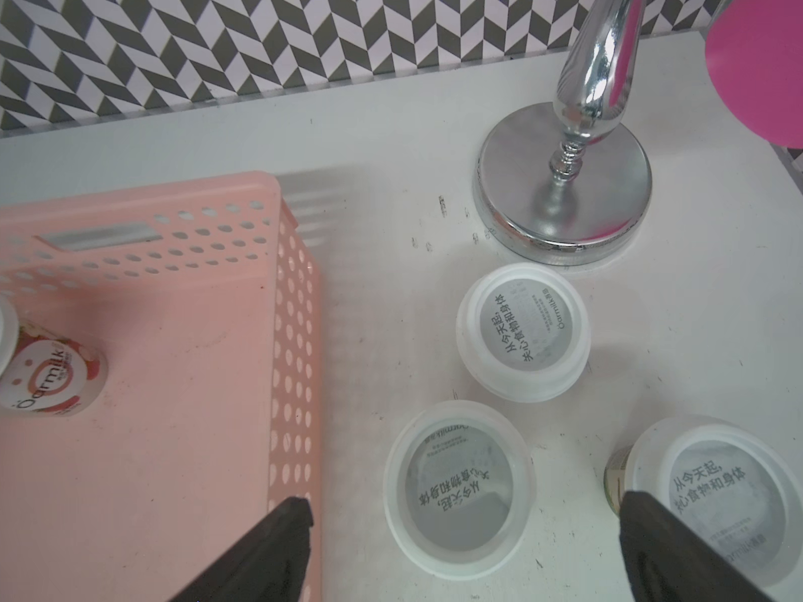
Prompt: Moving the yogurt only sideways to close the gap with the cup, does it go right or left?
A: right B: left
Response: A: right

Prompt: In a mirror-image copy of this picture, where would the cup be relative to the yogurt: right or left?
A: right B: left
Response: B: left

